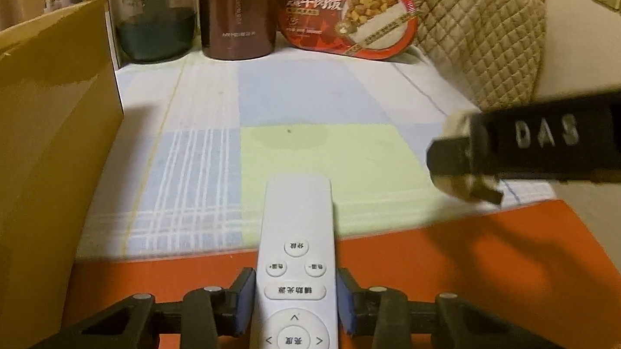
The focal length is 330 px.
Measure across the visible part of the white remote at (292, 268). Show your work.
Actual size ≈ 3.7 cm
Endpoints: (256, 268), (335, 268)
Size in pixels = 335 − 256 = 79 px
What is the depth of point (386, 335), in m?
0.074
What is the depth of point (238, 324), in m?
0.103
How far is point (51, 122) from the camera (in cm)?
15.0
